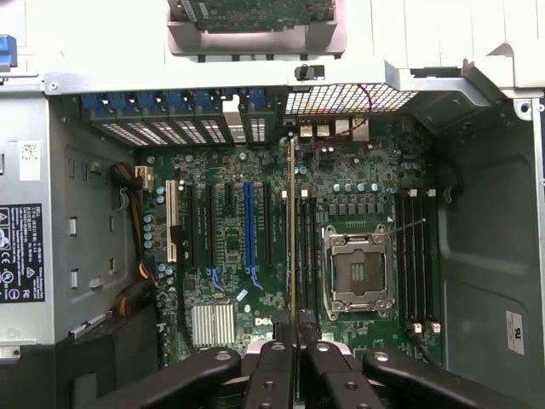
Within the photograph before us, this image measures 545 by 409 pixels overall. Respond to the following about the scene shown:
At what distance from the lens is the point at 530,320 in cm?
24.3

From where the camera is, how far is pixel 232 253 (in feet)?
1.19

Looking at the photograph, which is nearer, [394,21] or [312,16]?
[312,16]

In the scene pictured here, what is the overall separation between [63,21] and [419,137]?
0.43 meters

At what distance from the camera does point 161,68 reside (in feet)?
0.71

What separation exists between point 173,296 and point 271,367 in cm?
29.0

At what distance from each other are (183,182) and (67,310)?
16.4 centimetres

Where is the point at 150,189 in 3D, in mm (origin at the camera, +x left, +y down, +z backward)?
(129, -20, -357)

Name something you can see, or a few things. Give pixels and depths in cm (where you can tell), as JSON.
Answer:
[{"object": "ram", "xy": [291, 230]}, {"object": "CPU socket", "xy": [356, 271], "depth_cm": 36.3}]

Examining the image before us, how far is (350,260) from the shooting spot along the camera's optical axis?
362mm

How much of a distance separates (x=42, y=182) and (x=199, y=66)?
0.421 ft

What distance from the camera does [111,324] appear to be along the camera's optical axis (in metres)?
0.27

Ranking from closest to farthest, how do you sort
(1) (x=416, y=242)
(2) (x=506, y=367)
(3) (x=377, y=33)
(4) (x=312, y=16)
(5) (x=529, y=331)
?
(5) (x=529, y=331)
(2) (x=506, y=367)
(4) (x=312, y=16)
(1) (x=416, y=242)
(3) (x=377, y=33)

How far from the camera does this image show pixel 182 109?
256mm

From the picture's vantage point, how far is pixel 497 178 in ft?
0.90

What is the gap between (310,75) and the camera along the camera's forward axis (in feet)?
0.72

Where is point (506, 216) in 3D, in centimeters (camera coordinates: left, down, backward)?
(-18.8, 0.6, -26.6)

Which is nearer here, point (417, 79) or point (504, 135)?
point (417, 79)
